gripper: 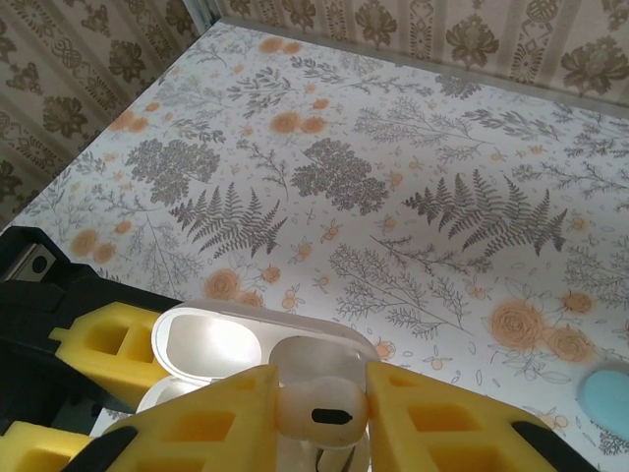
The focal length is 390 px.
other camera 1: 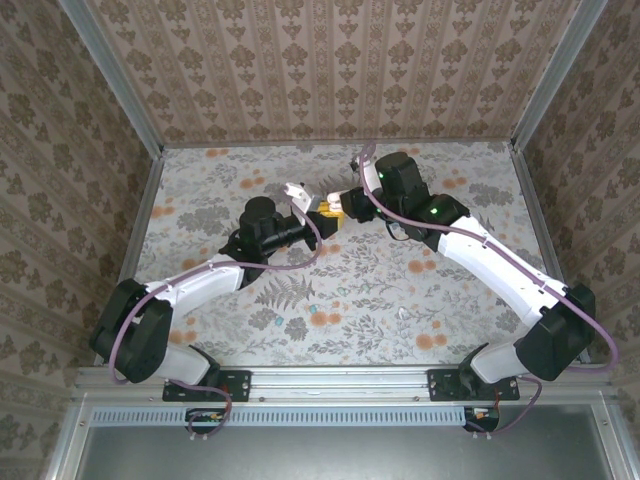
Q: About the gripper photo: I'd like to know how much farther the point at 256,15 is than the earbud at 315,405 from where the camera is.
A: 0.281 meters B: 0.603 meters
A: B: 0.603 meters
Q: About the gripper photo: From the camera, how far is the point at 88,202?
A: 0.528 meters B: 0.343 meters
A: A: 0.528 meters
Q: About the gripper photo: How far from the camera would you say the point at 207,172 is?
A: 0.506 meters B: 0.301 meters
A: A: 0.506 meters
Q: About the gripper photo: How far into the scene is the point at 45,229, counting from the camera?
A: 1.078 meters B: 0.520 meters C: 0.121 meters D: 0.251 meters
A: B: 0.520 meters
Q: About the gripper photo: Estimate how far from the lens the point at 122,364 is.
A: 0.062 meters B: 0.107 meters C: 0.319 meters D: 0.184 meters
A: B: 0.107 meters
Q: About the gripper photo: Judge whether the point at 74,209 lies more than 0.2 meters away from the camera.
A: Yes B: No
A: A: Yes
